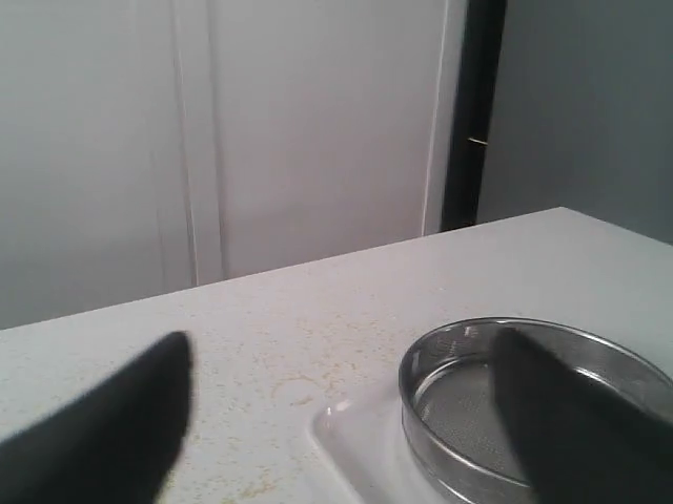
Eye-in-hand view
1. Would you say the sieve located at [454, 433] is left or right of the gripper?
1: right
2: left
1
2. Given the wrist camera frame, should the end effector be moved up or down to point directly at the sieve located at [454, 433]?
1: up
2: down
2
3. From the fingertips, how far forward (along the gripper axis) is the sieve located at [454, 433]?
1: 941 millimetres
2: 225 millimetres
3: 460 millimetres
2
